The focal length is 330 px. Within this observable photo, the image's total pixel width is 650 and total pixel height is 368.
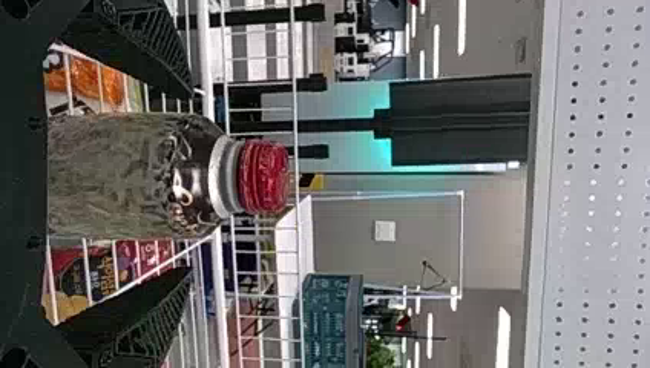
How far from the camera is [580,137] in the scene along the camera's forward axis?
32.0cm

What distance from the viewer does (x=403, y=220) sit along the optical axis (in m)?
2.01

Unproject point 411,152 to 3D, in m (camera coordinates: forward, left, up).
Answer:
(1.305, -0.339, 0.118)

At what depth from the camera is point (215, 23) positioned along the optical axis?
1488mm

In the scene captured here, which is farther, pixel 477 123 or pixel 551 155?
pixel 477 123

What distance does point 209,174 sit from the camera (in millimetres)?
148

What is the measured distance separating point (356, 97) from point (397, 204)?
69.7 cm

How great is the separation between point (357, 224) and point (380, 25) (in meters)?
7.77

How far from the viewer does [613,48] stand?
30.7 cm

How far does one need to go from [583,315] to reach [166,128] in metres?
0.42

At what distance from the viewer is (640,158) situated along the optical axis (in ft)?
1.04

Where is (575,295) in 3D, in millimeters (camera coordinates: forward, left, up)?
(339, -258, -116)

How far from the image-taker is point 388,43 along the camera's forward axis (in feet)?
28.33

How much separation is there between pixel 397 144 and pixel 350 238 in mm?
951

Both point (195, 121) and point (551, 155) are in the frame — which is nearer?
point (195, 121)

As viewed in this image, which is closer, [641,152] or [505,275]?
[641,152]

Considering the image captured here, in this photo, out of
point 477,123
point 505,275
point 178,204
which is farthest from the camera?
point 505,275

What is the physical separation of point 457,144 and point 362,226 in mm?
949

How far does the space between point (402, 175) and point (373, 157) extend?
0.21 meters

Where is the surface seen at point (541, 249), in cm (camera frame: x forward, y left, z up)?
(33.5, -22.1, -6.8)

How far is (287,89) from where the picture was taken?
5.023 feet

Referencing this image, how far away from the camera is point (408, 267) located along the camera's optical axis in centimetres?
203.7

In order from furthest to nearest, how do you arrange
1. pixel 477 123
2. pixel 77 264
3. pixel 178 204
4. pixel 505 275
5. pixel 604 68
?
pixel 505 275 → pixel 477 123 → pixel 77 264 → pixel 604 68 → pixel 178 204
